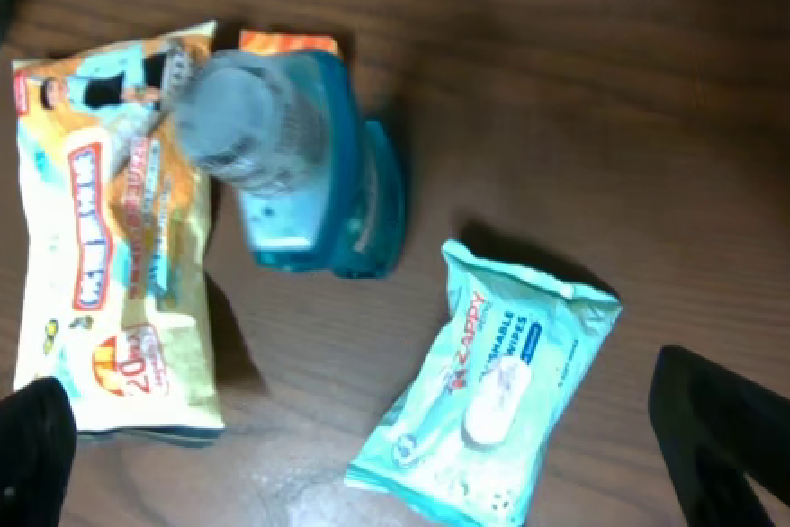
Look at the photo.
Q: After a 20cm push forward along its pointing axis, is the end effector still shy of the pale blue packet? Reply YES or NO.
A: NO
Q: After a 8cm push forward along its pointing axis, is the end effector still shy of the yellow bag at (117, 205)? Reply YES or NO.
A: YES
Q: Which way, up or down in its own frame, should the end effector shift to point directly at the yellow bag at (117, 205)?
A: down
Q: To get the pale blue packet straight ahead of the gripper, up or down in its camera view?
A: down
